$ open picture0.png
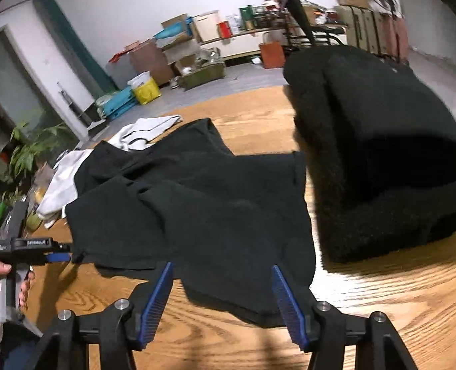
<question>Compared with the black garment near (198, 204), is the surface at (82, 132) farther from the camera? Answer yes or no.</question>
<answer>Yes.</answer>
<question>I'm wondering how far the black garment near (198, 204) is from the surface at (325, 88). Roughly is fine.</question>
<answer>0.26 metres.</answer>
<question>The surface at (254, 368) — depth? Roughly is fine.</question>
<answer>0.15 metres.</answer>
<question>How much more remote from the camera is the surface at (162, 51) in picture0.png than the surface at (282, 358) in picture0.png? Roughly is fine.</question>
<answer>1.73 metres.</answer>
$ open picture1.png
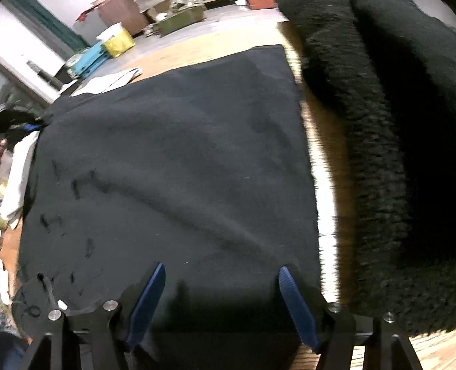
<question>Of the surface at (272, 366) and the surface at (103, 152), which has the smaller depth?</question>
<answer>The surface at (272, 366).</answer>
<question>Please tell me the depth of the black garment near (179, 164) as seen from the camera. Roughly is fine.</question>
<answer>0.18 metres.</answer>
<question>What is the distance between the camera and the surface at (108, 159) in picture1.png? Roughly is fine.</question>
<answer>0.20 metres.</answer>
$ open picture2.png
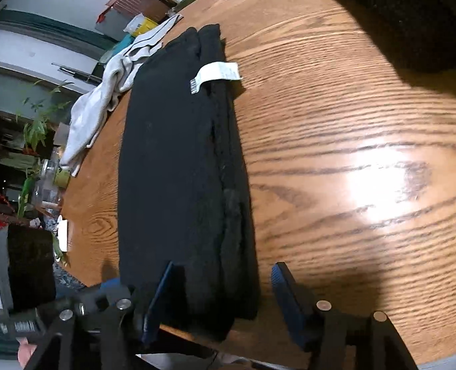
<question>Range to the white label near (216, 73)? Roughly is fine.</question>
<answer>0.17 metres.</answer>
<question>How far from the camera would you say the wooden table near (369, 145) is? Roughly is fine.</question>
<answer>0.11 metres.</answer>
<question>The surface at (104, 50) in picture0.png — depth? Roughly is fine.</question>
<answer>1.91 metres.</answer>
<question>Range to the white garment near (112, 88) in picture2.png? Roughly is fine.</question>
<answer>0.37 metres.</answer>
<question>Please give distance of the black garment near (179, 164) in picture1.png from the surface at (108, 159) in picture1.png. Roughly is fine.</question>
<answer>0.09 metres.</answer>
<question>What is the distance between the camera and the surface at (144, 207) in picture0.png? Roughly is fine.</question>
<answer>0.31 metres.</answer>
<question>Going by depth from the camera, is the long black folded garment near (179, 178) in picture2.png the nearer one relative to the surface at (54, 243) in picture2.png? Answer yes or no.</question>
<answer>Yes.</answer>
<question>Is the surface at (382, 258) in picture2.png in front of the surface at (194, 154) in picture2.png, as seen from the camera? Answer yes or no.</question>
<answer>Yes.</answer>
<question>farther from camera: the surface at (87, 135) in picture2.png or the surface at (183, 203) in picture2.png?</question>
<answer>The surface at (87, 135) in picture2.png.</answer>
